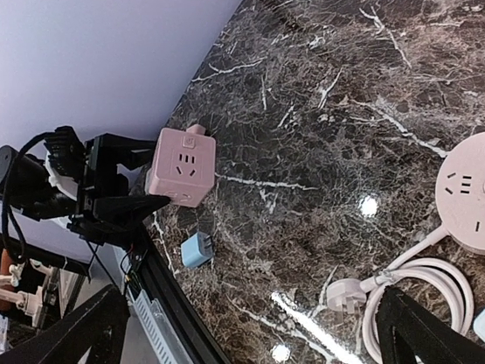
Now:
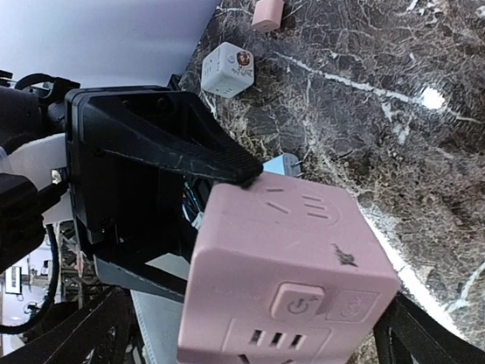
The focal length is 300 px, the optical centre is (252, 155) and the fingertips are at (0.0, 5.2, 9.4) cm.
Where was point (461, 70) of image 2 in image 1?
[306, 159]
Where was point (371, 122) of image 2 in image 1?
[254, 204]
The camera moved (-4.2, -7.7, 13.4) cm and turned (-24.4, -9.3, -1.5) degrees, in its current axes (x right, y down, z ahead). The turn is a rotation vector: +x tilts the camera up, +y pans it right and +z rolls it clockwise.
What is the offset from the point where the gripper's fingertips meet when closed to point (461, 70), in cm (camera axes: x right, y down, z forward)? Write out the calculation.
Same point in image 1: (306, 159)
Lens distortion: too large to triangulate
Depth by eye ≈ 19.7 cm
Right of the camera ≈ 17.1 cm
Down from the camera ≈ -7.0 cm
Offset = (right, down, depth) - fingertips = (17.1, -7.0, 19.7) - (0.0, 5.2, 9.4) = (17.1, -12.2, 10.3) cm
Between the fingers? no
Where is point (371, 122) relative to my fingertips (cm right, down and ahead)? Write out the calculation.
Same point in image 1: (254, 204)
Lens distortion: too large to triangulate
Depth by eye ≈ 26.2 cm
Right of the camera ≈ 11.1 cm
Down from the camera ≈ -3.0 cm
Offset = (right, down, depth) - fingertips = (11.1, -3.0, 26.2) - (0.0, 5.2, 9.4) = (11.1, -8.2, 16.8) cm
Between the fingers? no
